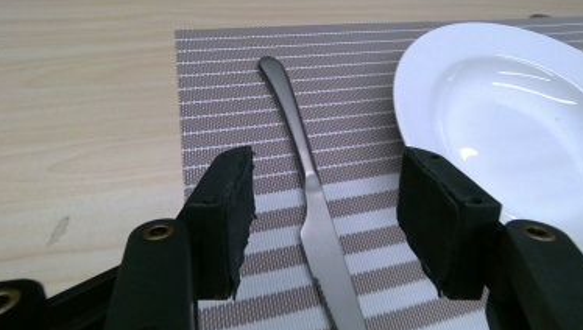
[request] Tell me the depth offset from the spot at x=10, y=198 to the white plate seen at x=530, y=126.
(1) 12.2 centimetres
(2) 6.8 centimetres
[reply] (2) 6.8 centimetres
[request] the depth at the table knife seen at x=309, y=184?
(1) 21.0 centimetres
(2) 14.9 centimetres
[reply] (1) 21.0 centimetres
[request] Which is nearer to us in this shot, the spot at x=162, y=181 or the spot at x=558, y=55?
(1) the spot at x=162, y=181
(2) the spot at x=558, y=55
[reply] (1) the spot at x=162, y=181
